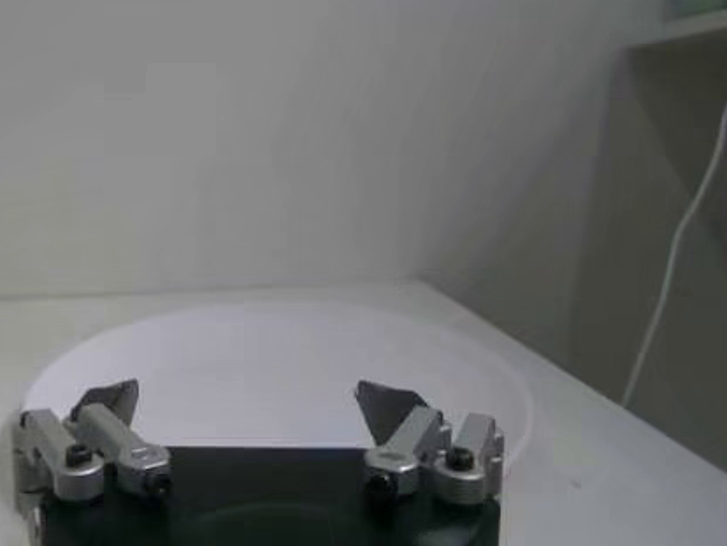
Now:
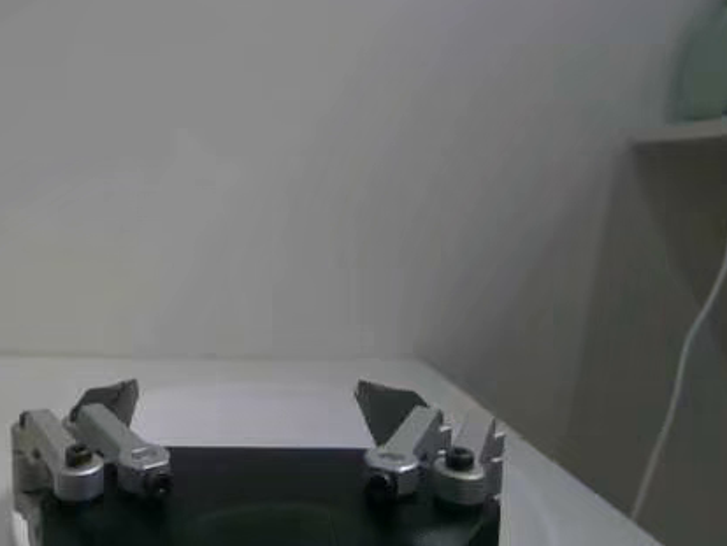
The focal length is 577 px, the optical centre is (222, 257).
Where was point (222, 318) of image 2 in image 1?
[221, 250]
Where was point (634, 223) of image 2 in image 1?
[630, 130]
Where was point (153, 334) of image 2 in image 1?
[155, 269]
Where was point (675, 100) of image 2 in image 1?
out of view
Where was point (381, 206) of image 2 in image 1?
[374, 128]
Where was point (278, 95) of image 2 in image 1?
[263, 21]
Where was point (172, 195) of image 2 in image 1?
[164, 130]
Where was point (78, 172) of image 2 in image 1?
[69, 113]
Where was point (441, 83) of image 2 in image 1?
out of view
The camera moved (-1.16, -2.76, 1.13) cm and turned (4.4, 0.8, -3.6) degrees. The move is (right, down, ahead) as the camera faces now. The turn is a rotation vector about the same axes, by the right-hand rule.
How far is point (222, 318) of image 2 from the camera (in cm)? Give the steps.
In image 1: (221, 250)
Lens distortion: small
With the camera's turn undone = (221, 250) rotated by (-4.4, -0.8, 3.6) degrees = (212, 294)
Parallax in y = 294 - 318 = -24 px
Pixels from centre = 294 - 257 = 37 px
Depth = (focal length * move down - pixels from centre * move ahead) / parallax = (577 * (-2.76) - 37 * 1.13) / (-24) = (-1592.52 - 41.81) / (-24) = -1634.33 / (-24) = 68.1 cm
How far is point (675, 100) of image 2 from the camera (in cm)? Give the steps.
In image 1: out of view, so can't triangulate
Estimated depth ~ 68.3 cm
